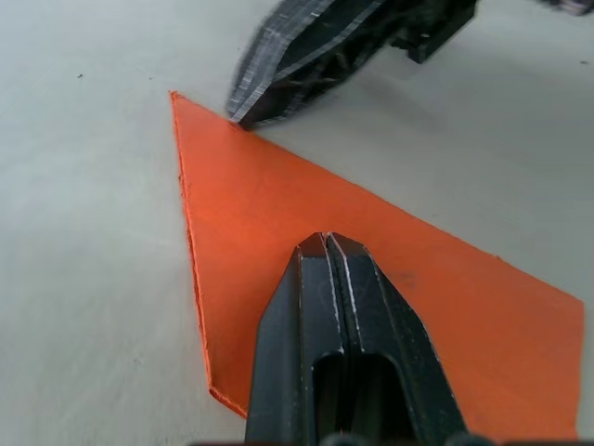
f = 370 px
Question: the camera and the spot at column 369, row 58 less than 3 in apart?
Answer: No.

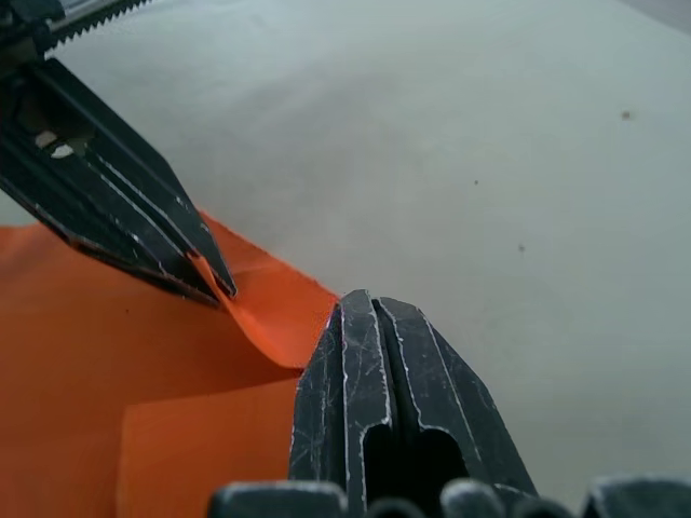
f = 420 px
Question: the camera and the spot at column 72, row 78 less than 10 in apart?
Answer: Yes.

